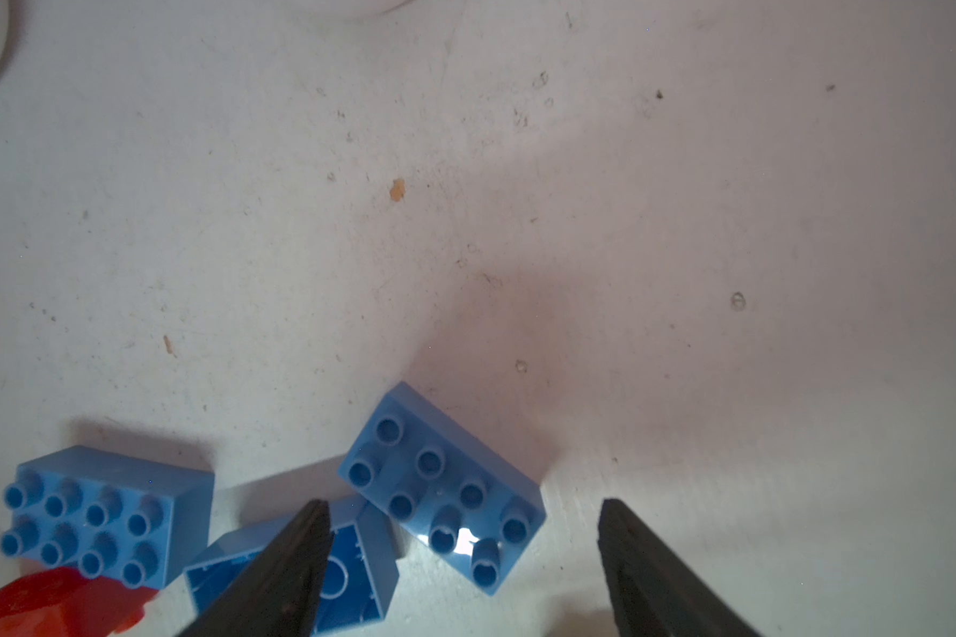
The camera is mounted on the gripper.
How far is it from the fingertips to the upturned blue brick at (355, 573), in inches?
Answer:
about 2.2 inches
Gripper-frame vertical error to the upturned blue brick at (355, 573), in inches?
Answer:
down by 1.7 inches
